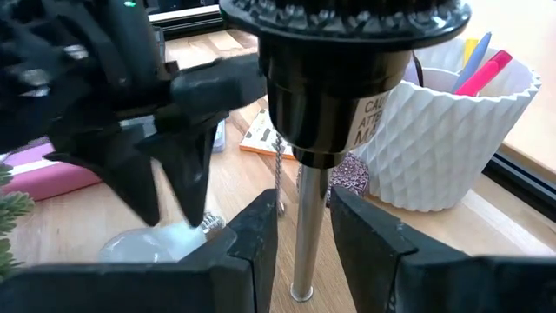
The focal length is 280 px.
<question>From this vantage point, how far off is the white ribbed cup at x=443, y=130? In inches, please. Roughly is fine. Just the number.</question>
<answer>8</answer>
<question>Quick one: depth of point x=288, y=234? In inches, please. Roughly is fine. Just the number.</question>
<answer>9</answer>
<question>For point x=381, y=46 and point x=440, y=166, whose distance to the camera is larger?</question>
<answer>point x=440, y=166</answer>
<question>Is it the black socket at x=338, y=52 or point x=399, y=189 that's farther from the camera?</question>
<answer>point x=399, y=189</answer>
<question>Looking at this photo, what's the depth of point x=546, y=120? In inches, please. Roughly is fine. Just the number.</question>
<answer>14</answer>
<question>I'd like to know the distance between the black socket at x=338, y=52 and point x=399, y=189. In inches, please. Roughly is fine. Just the number.</question>
<answer>8</answer>
